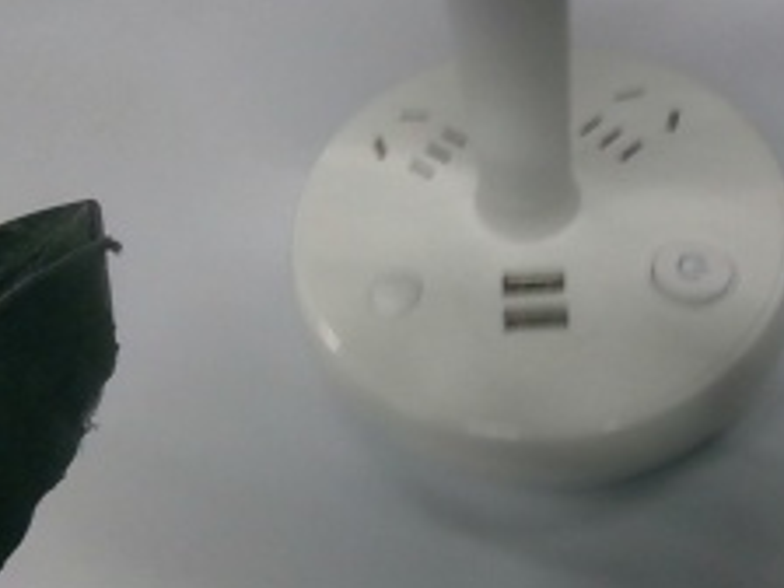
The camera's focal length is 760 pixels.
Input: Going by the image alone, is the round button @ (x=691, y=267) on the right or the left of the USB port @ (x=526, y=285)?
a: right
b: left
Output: a
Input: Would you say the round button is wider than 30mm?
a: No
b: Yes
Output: a
